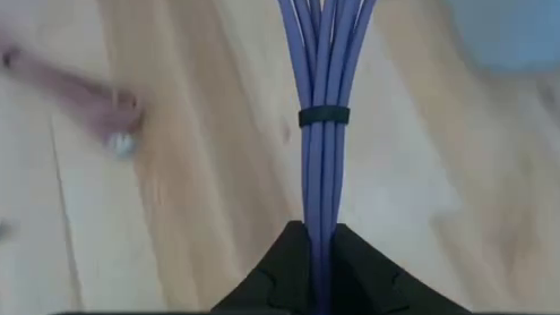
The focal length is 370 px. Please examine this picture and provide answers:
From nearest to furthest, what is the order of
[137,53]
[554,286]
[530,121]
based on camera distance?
1. [554,286]
2. [530,121]
3. [137,53]

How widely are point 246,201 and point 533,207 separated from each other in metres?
0.17

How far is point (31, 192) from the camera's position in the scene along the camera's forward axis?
8.71 inches

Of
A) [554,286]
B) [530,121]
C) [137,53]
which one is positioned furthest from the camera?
[137,53]

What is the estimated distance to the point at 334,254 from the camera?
87 mm

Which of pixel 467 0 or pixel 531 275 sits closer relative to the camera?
pixel 531 275

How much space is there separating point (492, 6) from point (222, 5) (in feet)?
0.61

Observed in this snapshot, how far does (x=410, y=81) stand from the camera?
0.787 ft

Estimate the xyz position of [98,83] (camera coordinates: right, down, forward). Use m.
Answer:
(-0.119, -0.049, 0.245)

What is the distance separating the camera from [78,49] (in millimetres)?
257

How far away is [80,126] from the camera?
236 millimetres

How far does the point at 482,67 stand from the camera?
241 millimetres

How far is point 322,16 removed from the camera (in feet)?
0.32

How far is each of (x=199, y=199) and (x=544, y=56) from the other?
23.7 centimetres

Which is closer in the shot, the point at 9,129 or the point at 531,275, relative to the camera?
the point at 531,275

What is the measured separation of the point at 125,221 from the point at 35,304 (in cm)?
6.3

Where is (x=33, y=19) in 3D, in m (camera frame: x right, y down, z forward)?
(-0.176, -0.098, 0.267)

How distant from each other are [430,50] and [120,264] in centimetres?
23.5

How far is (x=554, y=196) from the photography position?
0.21m

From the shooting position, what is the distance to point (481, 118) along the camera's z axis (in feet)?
0.75

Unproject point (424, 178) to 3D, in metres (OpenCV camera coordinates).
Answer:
(0.086, 0.012, 0.217)

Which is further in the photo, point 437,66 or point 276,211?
point 437,66
